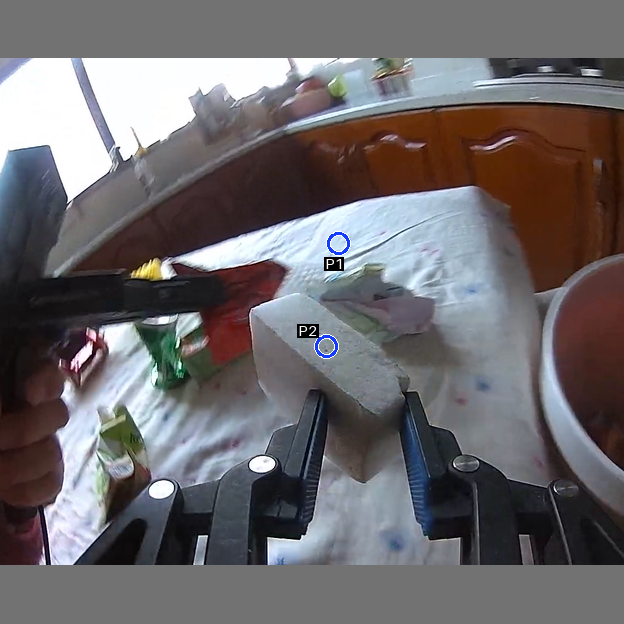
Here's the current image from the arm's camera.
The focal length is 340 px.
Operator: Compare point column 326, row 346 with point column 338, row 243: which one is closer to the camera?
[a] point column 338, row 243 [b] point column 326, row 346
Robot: b
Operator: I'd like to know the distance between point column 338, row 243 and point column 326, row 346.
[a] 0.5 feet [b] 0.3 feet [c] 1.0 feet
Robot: c
